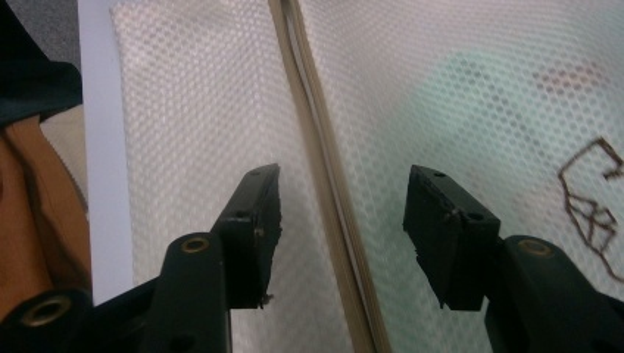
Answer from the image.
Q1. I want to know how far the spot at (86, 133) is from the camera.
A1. 0.143 m.

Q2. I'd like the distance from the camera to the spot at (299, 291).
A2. 0.098 m.

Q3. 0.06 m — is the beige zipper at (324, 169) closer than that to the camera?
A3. No.

